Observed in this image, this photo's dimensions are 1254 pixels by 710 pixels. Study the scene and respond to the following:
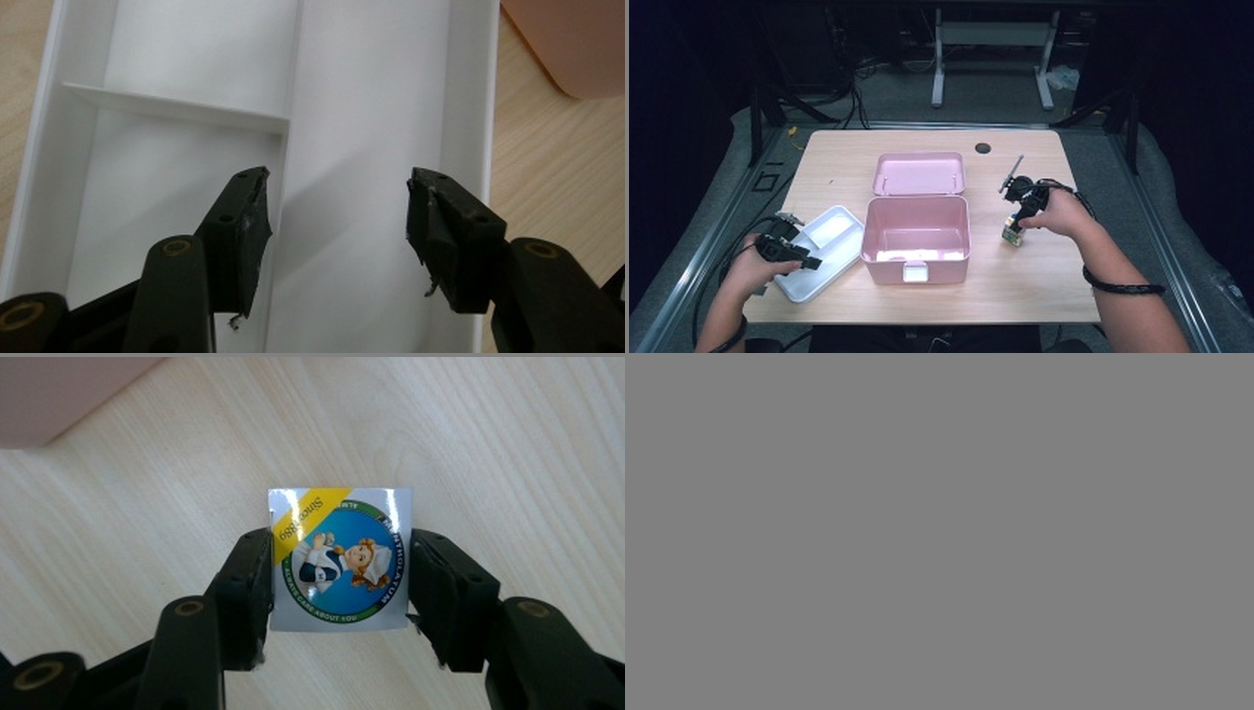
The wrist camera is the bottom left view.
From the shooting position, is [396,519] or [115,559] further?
[115,559]

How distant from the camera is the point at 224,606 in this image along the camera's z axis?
72 millimetres

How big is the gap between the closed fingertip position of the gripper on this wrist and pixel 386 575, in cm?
2.2

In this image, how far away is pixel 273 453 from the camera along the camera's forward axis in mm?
176

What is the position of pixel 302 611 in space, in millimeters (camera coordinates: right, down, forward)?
(-3, 23, 97)

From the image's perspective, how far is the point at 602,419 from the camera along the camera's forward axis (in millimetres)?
184

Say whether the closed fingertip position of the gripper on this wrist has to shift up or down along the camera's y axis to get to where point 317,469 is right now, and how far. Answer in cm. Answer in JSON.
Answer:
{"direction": "up", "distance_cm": 4.2}

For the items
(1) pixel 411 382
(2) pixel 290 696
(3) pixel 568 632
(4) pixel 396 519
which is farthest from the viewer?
(2) pixel 290 696

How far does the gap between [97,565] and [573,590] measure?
0.284 metres

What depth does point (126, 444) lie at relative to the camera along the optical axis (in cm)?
17.2

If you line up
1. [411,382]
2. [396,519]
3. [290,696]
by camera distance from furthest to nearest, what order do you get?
[290,696] → [411,382] → [396,519]

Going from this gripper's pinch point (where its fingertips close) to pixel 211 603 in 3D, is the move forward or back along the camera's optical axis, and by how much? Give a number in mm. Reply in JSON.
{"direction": "back", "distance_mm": 43}

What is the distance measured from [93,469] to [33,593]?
0.261 feet

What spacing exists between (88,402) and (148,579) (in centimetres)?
9.6

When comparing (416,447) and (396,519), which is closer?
(396,519)

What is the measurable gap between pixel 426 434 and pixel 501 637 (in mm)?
141

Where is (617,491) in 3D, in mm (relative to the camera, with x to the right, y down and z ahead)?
(183, -25, 190)

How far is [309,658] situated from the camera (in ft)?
0.634

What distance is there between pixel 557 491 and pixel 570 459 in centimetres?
2.0

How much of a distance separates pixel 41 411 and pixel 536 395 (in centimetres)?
25.3

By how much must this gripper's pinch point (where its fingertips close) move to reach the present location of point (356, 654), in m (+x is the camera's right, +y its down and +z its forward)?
(0.018, 0.068, 0.082)

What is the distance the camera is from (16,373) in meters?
0.118

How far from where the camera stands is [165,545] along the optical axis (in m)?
0.180

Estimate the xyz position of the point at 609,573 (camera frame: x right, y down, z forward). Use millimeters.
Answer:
(184, 25, 197)

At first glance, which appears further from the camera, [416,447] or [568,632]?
[416,447]

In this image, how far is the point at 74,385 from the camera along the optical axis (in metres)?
0.141

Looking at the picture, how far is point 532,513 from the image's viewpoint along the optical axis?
189mm
